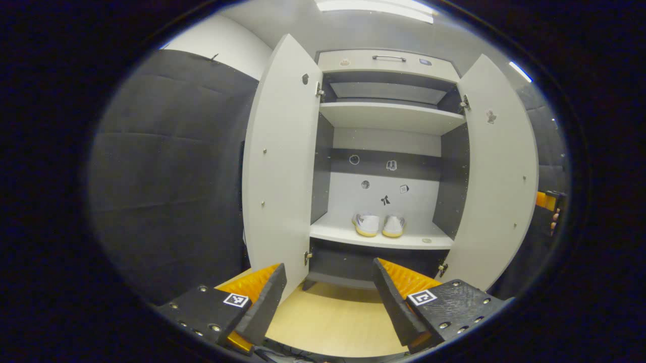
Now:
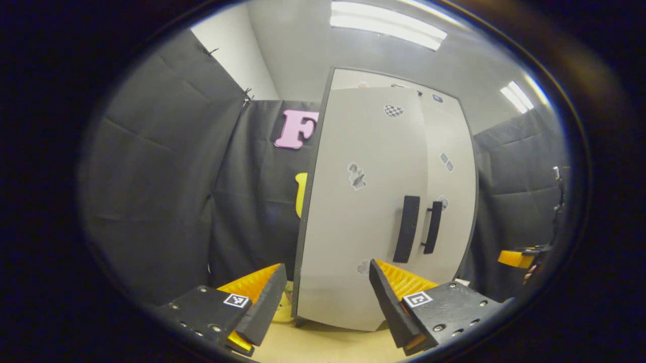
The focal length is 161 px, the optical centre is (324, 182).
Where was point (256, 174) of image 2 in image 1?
hidden
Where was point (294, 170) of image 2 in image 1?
hidden
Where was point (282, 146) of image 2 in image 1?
hidden
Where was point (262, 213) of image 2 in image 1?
hidden
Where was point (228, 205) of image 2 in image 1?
hidden
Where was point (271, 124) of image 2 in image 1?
hidden
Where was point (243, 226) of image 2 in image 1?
hidden
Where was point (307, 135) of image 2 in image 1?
hidden
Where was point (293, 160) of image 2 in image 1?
hidden
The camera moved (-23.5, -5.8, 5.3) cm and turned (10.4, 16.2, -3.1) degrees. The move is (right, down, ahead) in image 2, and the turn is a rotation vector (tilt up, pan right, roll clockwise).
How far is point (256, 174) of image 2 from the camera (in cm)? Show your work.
Same point in image 1: hidden, so can't triangulate
Estimated depth ≈ 60.4 cm
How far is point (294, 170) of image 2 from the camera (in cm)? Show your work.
Same point in image 1: hidden, so can't triangulate
Estimated depth ≈ 60.5 cm
